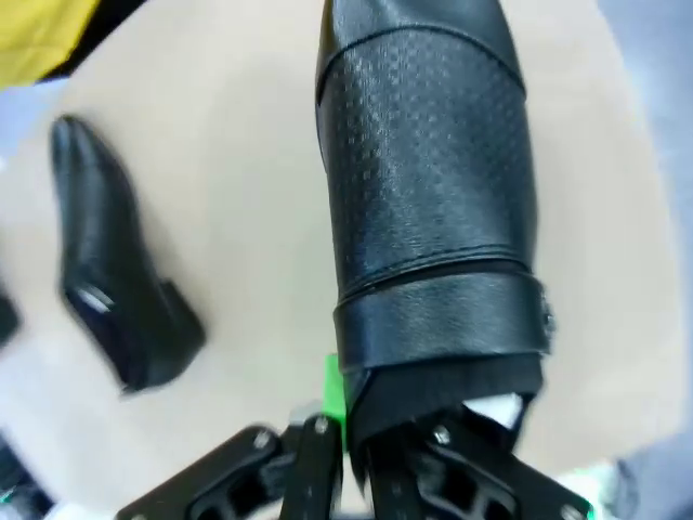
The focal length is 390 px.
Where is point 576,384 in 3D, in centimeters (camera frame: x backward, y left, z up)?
(-29.0, -19.8, -10.1)

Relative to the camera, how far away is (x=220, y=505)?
78 mm

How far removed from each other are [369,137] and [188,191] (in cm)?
24.3

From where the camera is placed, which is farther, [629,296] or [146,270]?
[146,270]

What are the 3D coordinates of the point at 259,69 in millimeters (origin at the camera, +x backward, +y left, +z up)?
(-259, 65, 145)

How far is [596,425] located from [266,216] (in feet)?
1.157

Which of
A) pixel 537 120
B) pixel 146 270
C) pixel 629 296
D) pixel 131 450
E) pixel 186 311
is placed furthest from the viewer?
pixel 131 450

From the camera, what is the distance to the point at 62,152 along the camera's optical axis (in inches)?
10.78

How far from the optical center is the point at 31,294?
0.400m

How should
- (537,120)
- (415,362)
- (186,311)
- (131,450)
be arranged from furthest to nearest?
(131,450) → (186,311) → (537,120) → (415,362)

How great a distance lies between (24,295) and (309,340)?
41.8 centimetres

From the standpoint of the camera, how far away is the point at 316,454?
9.2 cm

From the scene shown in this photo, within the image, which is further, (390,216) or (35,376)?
(35,376)

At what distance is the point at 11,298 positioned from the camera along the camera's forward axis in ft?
1.368

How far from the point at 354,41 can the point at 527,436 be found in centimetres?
35.1

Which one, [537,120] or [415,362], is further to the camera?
[537,120]

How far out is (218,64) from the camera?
0.861ft

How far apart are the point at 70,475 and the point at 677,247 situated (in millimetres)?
975

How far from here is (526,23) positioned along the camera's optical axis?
0.212 m

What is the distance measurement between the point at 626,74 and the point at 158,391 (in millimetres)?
532

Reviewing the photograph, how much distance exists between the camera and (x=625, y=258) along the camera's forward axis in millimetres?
249

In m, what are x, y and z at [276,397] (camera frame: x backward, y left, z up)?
(-0.356, 0.068, -0.123)

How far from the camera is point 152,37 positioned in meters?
0.262
